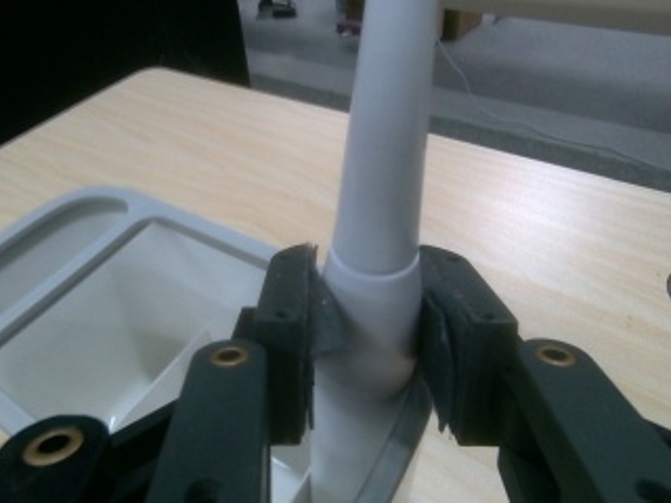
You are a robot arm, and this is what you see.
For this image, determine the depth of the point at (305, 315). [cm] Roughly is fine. About 8 centimetres.
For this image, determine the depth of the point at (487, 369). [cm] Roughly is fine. About 7 centimetres.
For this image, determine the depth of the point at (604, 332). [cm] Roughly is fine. About 24 centimetres.
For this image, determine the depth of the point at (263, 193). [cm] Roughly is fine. About 34 centimetres.
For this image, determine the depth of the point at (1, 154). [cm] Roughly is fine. About 40 centimetres.
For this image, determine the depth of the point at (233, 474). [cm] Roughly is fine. About 5 centimetres.
